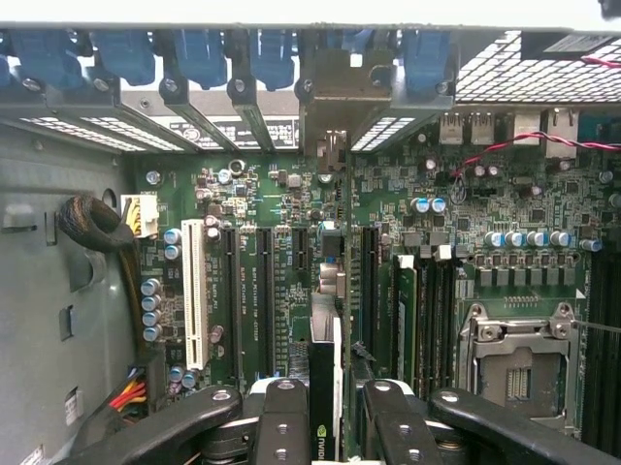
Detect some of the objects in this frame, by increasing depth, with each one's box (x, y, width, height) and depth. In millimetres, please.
- blue plastic clip: [174, 29, 53, 61]; 99 mm
- blue plastic clip: [9, 30, 74, 60]; 100 mm
- blue plastic clip: [92, 30, 63, 55]; 100 mm
- blue plastic clip: [250, 29, 44, 62]; 101 mm
- blue plastic clip: [402, 30, 48, 64]; 101 mm
- white PCI slot: [181, 220, 28, 150]; 214 mm
- silver cylindrical capacitor: [163, 228, 18, 17]; 218 mm
- silver cylindrical capacitor: [164, 245, 17, 16]; 218 mm
- silver cylindrical capacitor: [410, 198, 21, 16]; 220 mm
- silver cylindrical capacitor: [141, 278, 20, 18]; 220 mm
- silver cylindrical capacitor: [141, 294, 20, 18]; 221 mm
- silver cylindrical capacitor: [142, 310, 19, 16]; 221 mm
- silver cylindrical capacitor: [143, 325, 19, 17]; 222 mm
- silver cylindrical capacitor: [484, 232, 19, 15]; 223 mm
- silver cylindrical capacitor: [527, 232, 18, 15]; 224 mm
- silver cylindrical capacitor: [550, 231, 21, 16]; 224 mm
- silver cylindrical capacitor: [181, 370, 18, 19]; 225 mm
- black expansion slot: [256, 228, 20, 149]; 225 mm
- black expansion slot: [222, 228, 21, 152]; 226 mm
- silver cylindrical capacitor: [579, 239, 24, 14]; 226 mm

